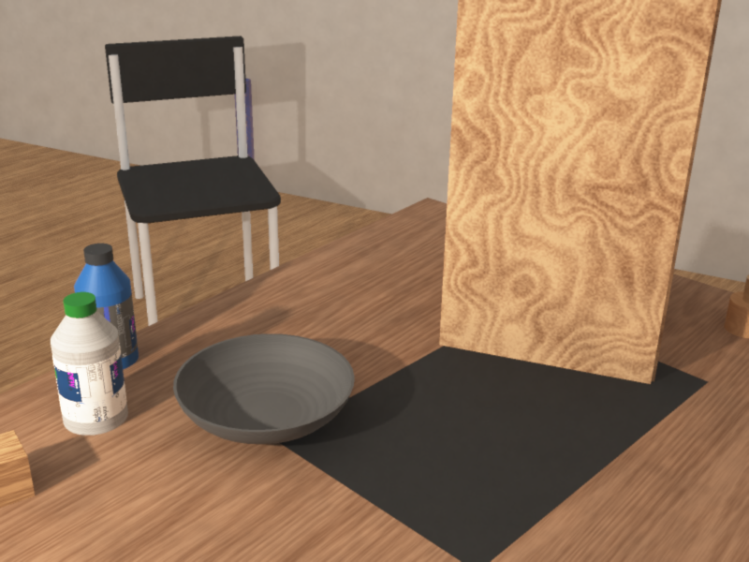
The distance from the camera to the bottle at column 88, row 368 is 91.1 cm.
The camera is separated from the bowl at column 264, row 388 by 101.7 cm.
Of the point at column 600, row 388 and the point at column 373, row 32, the one in front from the camera's view is the point at column 600, row 388.
Measured from the camera, the point at column 194, row 359 is 99.6 cm away.
Relative to the point at column 140, row 389, the point at column 133, row 287 is further back by 224.0 cm.
Straight-line distance, the bottle at column 88, row 368 to the bowl at column 264, row 388: 19.3 cm.
The point at column 230, row 345 sits 102.8 cm from the camera.
The camera is separated from the point at column 593, row 137 by 95.0 cm.
